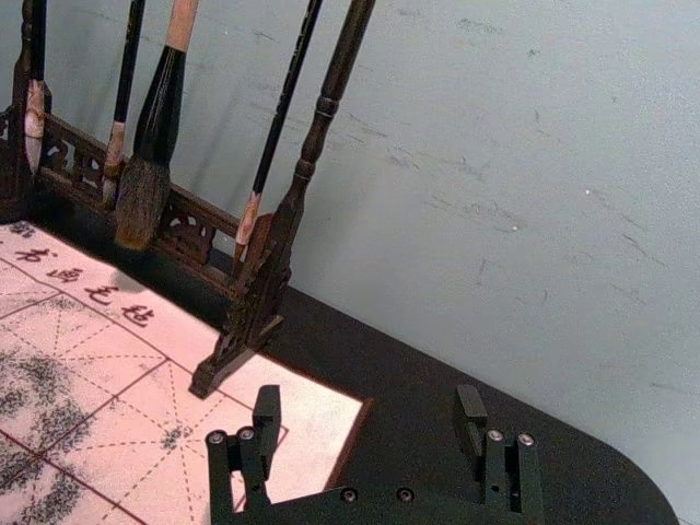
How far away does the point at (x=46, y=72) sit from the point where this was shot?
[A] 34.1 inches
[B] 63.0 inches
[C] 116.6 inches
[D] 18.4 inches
D

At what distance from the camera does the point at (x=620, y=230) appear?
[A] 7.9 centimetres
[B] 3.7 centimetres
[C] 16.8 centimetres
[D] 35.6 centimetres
D

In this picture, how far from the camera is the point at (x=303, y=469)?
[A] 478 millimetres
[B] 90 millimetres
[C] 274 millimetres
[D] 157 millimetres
C

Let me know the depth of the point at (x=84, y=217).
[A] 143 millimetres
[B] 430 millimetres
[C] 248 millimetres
B

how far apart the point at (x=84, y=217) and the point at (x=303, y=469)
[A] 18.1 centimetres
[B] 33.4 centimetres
B

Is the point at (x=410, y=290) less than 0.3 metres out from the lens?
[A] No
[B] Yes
A

